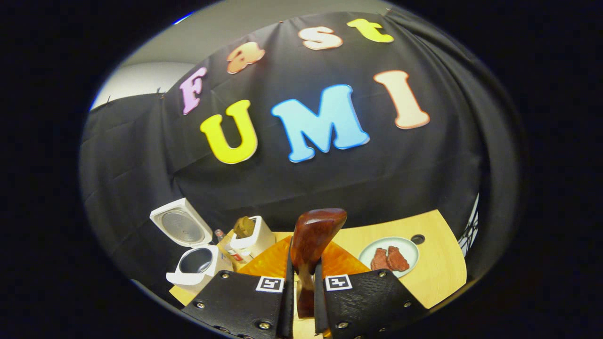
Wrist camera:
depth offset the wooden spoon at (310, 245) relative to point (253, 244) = -14.9 inches
